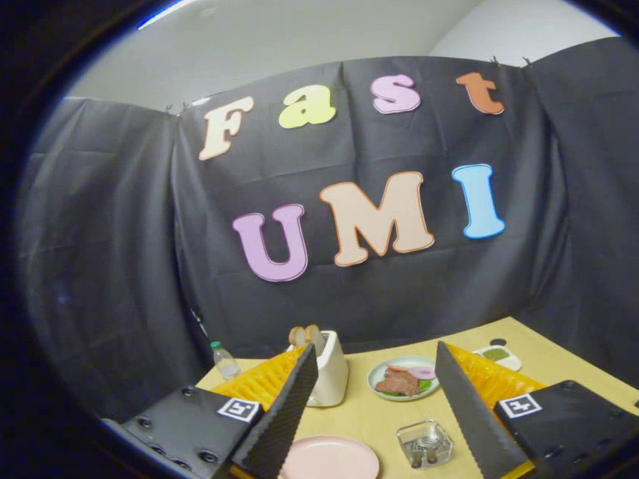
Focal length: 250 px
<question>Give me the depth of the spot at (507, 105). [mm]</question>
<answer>676</answer>
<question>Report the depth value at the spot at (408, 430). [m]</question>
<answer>0.336</answer>
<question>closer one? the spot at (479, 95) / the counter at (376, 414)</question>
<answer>counter at (376, 414)</answer>
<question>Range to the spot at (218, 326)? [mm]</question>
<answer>950</answer>
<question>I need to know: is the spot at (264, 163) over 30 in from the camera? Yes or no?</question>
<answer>Yes</answer>
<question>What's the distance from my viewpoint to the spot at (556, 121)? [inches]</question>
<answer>21.2</answer>
